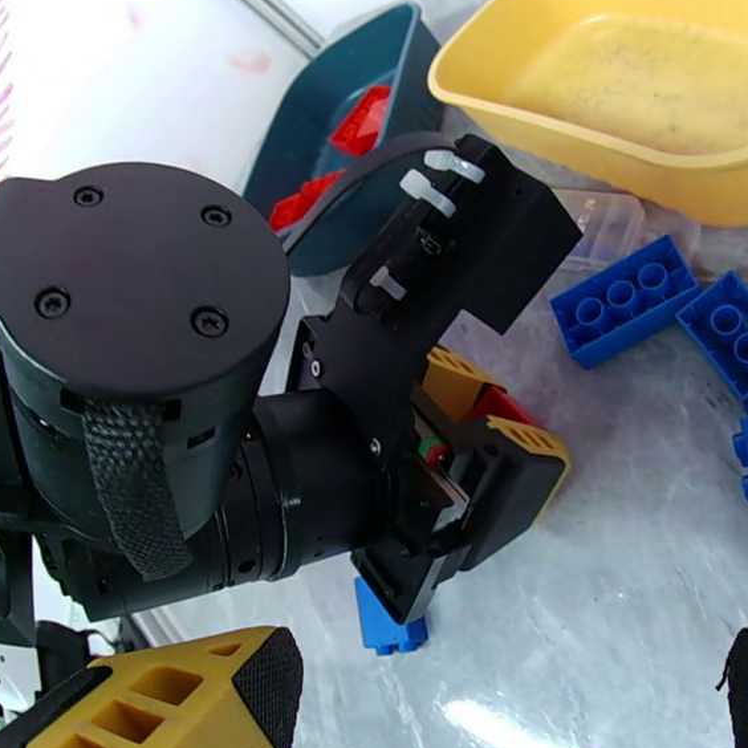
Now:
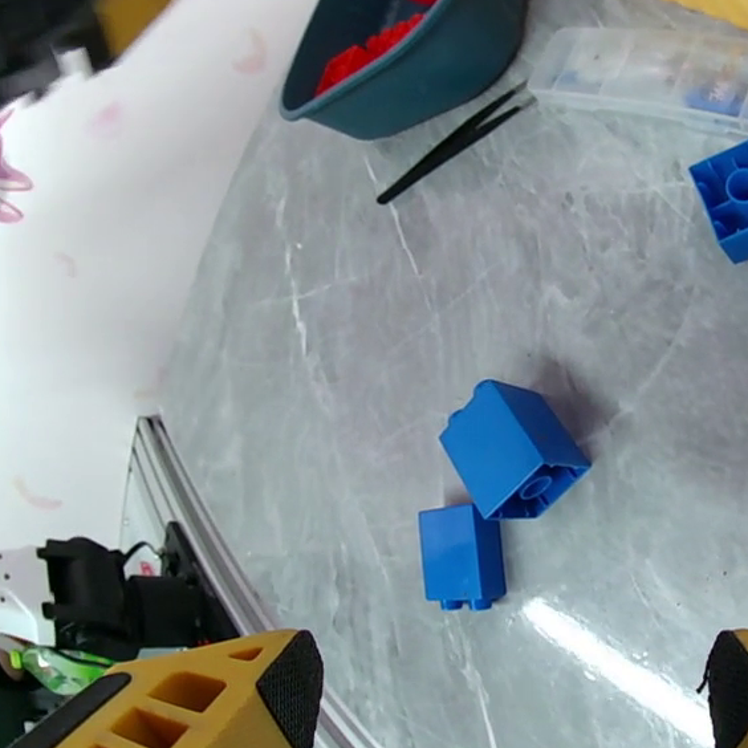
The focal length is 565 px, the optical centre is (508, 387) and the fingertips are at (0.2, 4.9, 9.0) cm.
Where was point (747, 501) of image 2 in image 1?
[606, 544]
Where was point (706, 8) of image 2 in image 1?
[571, 165]
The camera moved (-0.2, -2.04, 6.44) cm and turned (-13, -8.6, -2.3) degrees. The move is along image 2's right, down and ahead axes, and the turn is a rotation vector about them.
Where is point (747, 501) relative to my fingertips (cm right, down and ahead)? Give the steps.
Match in image 1: (606, 544)
Lens distortion: small
Corrected for the turn = (606, 544) rotated by (13, 8.6, 2.3) degrees = (687, 420)
Disparity in y = 420 − 501 = -81 px
Pixels from centre = 420 − 387 = 33 px
Depth = (focal length × move down − pixels from centre × move ahead) ÷ disparity = (565 × (-2.04) − 33 × 6.44) ÷ (-81) = (-1152.6 − 212.52) ÷ (-81) = -1365.12 ÷ (-81) = 16.9 cm
Right of the camera ≈ 7.8 cm
Down from the camera ≈ 3.7 cm
From the fingertips = (right, down, depth) − fingertips = (7.8, 3.7, 16.9) − (0.2, 4.9, 9.0) = (7.6, -1.2, 7.9) cm
Between the fingers? no
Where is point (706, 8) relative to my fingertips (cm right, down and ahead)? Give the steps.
Match in image 1: (571, 165)
Lens distortion: too large to triangulate
Estimated depth ≈ 18.3 cm
Right of the camera ≈ 8.4 cm
Down from the camera ≈ -16.0 cm
From the fingertips = (right, down, depth) − fingertips = (8.4, -16.0, 18.3) − (0.2, 4.9, 9.0) = (8.2, -20.9, 9.3) cm
Between the fingers? no
